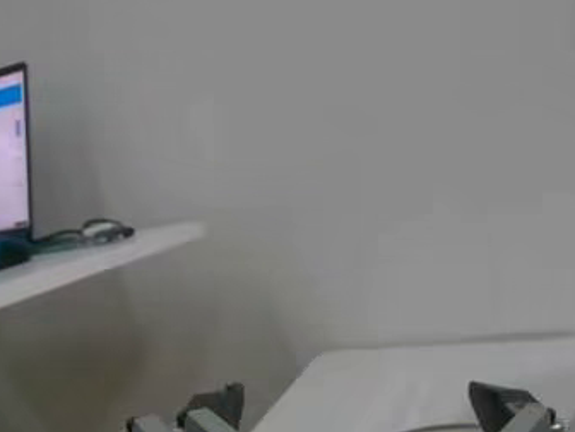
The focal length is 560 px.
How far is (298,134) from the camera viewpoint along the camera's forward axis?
749 millimetres

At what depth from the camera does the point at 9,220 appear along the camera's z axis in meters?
0.791

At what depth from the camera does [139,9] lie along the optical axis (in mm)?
815

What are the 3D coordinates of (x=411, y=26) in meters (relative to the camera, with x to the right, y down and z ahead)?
(0.149, -0.223, 0.676)

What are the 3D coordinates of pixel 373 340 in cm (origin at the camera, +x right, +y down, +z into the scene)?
(11.8, 16.8, 74.6)

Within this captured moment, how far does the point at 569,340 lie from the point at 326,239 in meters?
0.327

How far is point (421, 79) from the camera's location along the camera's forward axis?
67.9 centimetres

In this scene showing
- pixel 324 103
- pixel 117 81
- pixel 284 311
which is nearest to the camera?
pixel 324 103

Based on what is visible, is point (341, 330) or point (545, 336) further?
point (341, 330)

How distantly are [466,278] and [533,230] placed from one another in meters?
0.099

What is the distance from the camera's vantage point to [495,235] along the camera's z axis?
2.194 ft

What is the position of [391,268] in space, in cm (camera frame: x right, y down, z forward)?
(13.6, 6.8, 72.4)

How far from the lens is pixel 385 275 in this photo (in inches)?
28.69

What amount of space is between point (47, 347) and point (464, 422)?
0.752 metres

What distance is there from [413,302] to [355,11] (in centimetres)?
36.9

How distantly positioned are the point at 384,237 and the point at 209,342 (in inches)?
12.48

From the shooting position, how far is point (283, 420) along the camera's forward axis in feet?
1.890

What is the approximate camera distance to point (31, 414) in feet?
3.341

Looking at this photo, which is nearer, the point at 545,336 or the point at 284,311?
the point at 545,336

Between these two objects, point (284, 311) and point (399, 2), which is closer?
point (399, 2)

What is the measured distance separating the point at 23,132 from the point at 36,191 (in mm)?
158

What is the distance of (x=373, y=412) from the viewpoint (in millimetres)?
556

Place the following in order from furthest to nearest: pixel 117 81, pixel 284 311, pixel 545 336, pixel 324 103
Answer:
1. pixel 117 81
2. pixel 284 311
3. pixel 324 103
4. pixel 545 336
